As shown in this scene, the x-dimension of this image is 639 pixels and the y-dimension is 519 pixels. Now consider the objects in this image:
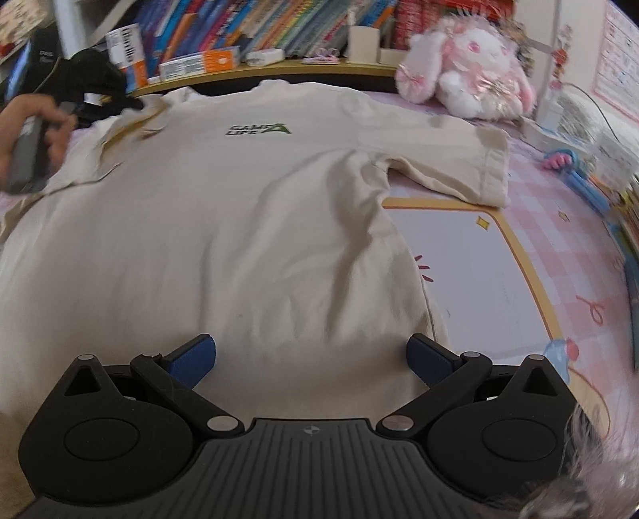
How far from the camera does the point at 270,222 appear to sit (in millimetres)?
213

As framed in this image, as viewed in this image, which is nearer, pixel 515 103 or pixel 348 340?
pixel 348 340

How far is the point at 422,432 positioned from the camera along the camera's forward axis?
0.055 m

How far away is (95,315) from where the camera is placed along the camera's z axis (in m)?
0.164

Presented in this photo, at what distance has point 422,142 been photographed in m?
0.305

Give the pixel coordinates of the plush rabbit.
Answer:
(467, 76)

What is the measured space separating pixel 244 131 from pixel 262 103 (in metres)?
0.098

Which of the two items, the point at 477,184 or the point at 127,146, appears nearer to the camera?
the point at 477,184

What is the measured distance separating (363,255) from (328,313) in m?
0.042

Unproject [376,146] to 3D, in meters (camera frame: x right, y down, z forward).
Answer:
(0.073, -0.126, 0.295)

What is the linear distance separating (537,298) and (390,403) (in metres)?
0.137

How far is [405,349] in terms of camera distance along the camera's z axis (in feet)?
0.481

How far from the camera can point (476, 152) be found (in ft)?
0.966

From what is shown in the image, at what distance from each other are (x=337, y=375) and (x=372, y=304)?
0.046m

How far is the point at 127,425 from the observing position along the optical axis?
0.160 feet

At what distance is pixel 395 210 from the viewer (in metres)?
0.225

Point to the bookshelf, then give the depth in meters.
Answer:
[279, 70], 0.436 meters

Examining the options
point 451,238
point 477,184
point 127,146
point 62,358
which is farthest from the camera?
point 127,146

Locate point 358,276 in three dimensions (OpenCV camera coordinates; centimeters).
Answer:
(2.9, 0.7, 17.4)
